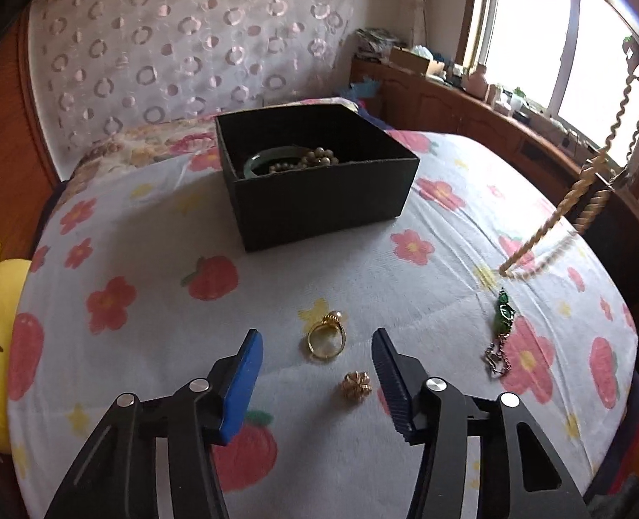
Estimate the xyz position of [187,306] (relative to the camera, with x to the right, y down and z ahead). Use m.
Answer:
(-0.079, 0.027, 0.141)

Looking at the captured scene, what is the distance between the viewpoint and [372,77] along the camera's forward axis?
162.5cm

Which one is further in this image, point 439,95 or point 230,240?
point 439,95

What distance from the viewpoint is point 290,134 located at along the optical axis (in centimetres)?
23.6

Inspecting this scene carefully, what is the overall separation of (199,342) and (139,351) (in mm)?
39

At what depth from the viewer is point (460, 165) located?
0.998ft

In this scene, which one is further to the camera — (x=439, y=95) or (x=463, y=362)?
(x=439, y=95)

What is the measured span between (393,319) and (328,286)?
1.71 inches

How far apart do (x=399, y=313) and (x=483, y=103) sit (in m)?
1.623

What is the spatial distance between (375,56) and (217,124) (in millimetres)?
2076

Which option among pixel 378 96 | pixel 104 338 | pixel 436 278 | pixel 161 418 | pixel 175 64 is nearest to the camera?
pixel 161 418

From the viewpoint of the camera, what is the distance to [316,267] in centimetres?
16.8

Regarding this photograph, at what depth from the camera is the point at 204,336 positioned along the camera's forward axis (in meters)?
0.130

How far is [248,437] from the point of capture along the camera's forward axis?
0.098 m

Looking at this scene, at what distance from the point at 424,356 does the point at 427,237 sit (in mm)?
101

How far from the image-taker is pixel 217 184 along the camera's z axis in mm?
223

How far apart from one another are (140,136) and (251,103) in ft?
3.580

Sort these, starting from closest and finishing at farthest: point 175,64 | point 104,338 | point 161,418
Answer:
point 161,418, point 104,338, point 175,64

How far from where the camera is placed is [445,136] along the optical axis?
37.8 cm

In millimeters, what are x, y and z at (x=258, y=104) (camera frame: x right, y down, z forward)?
(-466, -1204, 1732)

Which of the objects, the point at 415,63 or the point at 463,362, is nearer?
the point at 463,362

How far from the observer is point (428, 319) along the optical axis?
0.148m

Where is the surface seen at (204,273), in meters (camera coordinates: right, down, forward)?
(-0.073, 0.009, 0.157)
